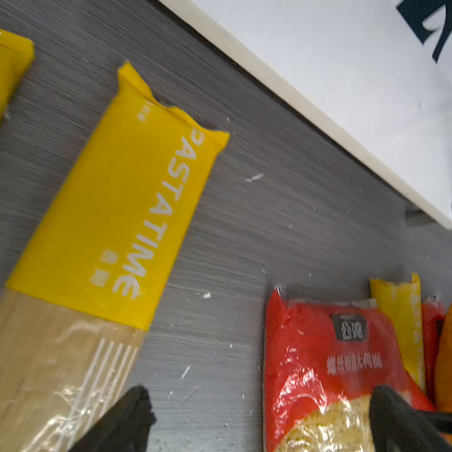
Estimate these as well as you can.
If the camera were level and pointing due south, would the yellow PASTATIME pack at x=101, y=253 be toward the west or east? east
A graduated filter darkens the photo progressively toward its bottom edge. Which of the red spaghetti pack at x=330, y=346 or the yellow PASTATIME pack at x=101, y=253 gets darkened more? the red spaghetti pack
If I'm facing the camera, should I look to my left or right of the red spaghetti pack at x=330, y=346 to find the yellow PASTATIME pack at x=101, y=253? right
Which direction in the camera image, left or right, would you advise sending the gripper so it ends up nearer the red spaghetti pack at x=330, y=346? right
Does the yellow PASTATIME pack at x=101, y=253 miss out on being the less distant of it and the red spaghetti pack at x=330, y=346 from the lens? no
